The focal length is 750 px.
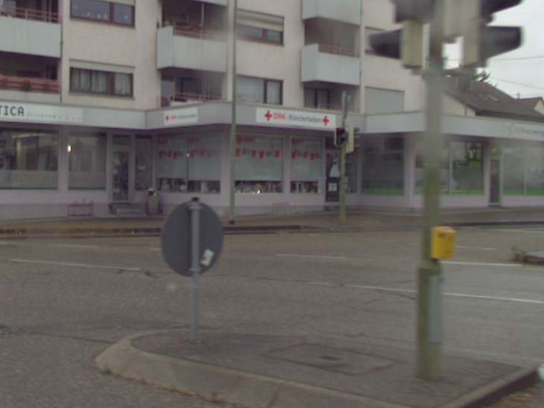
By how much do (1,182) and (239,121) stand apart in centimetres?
874

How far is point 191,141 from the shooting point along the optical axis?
2813 centimetres

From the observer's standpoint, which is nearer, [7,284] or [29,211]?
[7,284]

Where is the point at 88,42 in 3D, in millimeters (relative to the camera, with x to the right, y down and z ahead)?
(-6962, -5972, 27594)

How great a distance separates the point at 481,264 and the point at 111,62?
1925 centimetres

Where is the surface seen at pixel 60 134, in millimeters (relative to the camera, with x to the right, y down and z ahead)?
(-7846, -2496, 26961)

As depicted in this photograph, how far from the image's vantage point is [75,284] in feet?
33.4

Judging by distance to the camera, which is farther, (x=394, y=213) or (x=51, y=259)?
(x=394, y=213)

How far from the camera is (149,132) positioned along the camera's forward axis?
29740mm

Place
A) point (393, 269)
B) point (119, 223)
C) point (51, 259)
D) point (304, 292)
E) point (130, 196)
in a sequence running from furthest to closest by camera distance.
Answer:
point (130, 196) > point (119, 223) > point (51, 259) > point (393, 269) > point (304, 292)

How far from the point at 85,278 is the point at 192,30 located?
20536mm

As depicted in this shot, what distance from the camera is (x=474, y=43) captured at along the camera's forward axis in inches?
187

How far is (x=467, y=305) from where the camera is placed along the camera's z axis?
882cm

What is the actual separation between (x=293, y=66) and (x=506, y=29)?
29583 mm

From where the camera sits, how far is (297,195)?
2919cm

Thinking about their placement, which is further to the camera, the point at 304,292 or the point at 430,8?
the point at 304,292

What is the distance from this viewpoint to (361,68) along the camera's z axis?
35412mm

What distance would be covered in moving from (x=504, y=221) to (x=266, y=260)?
564 inches

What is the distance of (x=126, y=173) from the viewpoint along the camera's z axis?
97.2 ft

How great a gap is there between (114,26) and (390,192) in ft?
41.4

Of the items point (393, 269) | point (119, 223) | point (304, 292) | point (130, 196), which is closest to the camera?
point (304, 292)

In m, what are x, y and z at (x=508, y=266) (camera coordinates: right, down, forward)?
(3.73, 0.96, 12.73)

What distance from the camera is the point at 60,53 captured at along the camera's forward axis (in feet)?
87.9
